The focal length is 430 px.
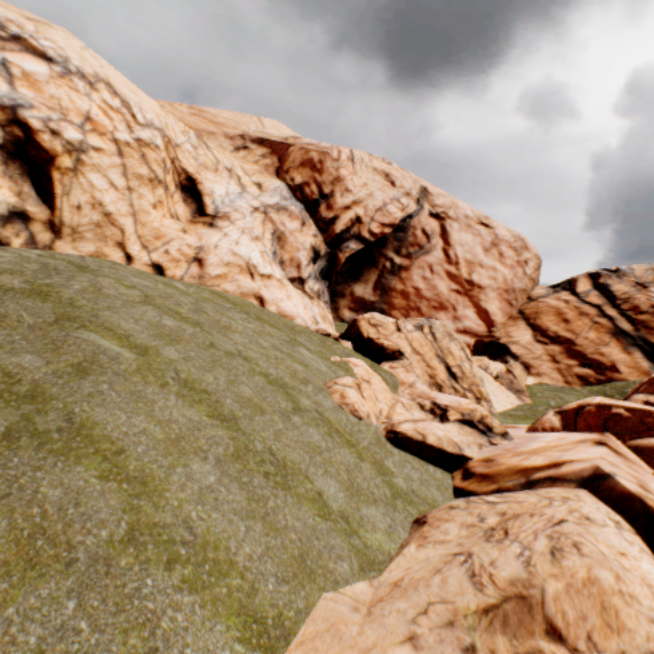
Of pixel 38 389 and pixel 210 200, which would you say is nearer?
pixel 38 389

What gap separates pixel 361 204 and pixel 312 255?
19.5 ft

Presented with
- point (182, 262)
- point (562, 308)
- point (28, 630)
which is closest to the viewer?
point (28, 630)

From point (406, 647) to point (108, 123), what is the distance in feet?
76.1

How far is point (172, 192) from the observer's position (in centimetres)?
2449

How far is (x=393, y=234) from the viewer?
36.8 m

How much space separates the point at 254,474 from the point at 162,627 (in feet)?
11.7

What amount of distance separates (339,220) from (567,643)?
2940 cm

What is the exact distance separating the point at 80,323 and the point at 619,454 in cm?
1670

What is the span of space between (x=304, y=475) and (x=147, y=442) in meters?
3.62

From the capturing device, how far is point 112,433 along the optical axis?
29.2 ft

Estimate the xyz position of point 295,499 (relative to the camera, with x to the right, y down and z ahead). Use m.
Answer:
(-0.65, 3.67, 9.61)

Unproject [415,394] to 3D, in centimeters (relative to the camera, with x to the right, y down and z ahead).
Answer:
(395, 290, 1905)

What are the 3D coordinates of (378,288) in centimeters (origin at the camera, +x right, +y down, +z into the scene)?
(443, -336, 3613)

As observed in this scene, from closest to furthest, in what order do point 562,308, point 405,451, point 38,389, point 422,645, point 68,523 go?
point 422,645, point 68,523, point 38,389, point 405,451, point 562,308

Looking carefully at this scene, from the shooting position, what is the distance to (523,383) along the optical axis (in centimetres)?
3147

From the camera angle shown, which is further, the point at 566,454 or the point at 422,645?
the point at 566,454

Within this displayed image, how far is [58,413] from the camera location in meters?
8.95

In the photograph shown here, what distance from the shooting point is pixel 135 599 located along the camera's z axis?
6.44m

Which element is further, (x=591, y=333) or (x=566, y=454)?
(x=591, y=333)

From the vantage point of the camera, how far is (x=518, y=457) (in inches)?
543

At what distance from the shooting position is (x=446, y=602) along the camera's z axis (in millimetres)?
7092

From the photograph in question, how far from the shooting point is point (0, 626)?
574 centimetres
